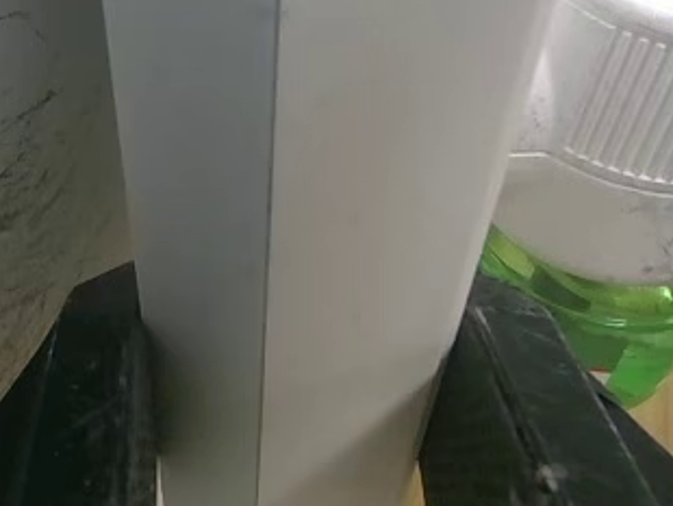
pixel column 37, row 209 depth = 4.0 inches
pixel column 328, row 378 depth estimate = 3.0 inches
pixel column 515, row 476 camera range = 2.6 inches
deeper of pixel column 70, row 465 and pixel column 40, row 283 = Pixel column 40, row 283
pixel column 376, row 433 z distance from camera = 3.2 inches
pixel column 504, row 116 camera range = 2.5 inches
